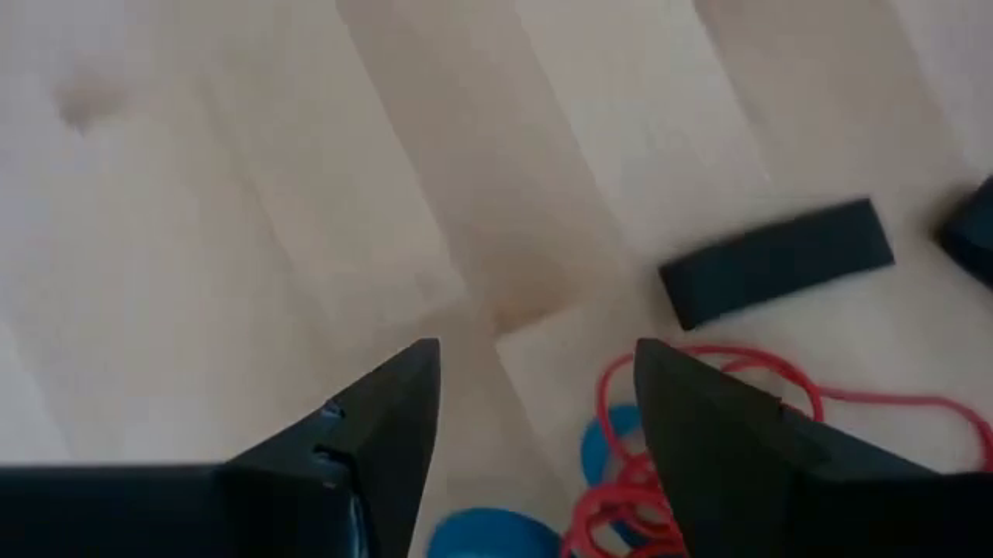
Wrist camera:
- the black strip located at (798, 253) axial distance ahead of gripper: 0.037 m
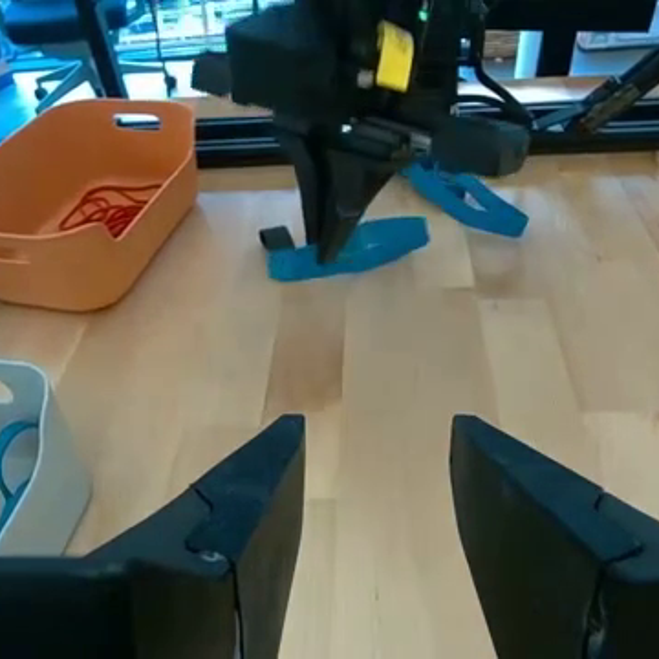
- the orange basket located at (57, 262) axial distance ahead of gripper: 0.288 m
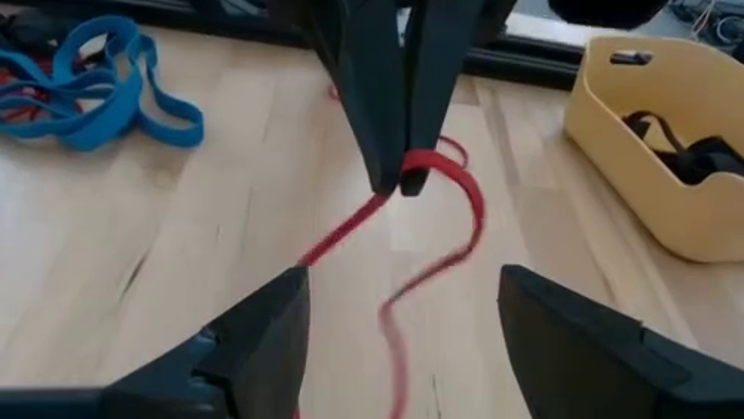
- the yellow basket located at (725, 219) axial distance ahead of gripper: 0.188 m
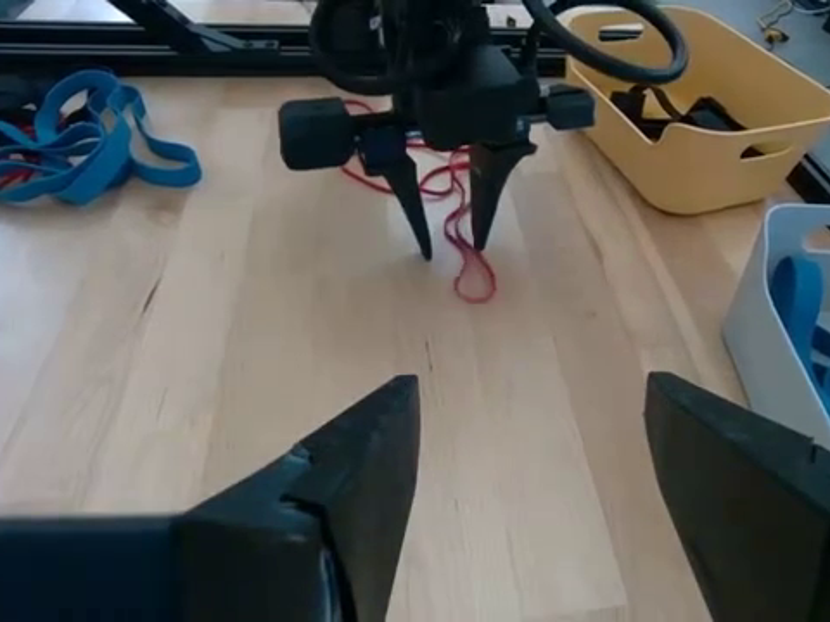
- the blue strip located at (798, 279) axial distance ahead of gripper: 0.203 m
